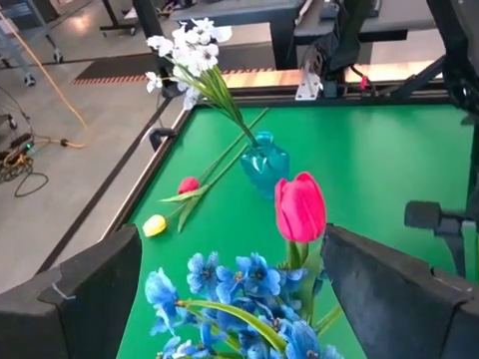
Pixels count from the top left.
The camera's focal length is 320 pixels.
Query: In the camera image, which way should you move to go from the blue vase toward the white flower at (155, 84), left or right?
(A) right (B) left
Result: B
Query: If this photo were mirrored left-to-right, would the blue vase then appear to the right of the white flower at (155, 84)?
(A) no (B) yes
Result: A
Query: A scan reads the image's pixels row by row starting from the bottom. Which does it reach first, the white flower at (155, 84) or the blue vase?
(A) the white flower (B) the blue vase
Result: B
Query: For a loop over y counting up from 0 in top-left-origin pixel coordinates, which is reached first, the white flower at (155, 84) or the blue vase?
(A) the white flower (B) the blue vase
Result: A
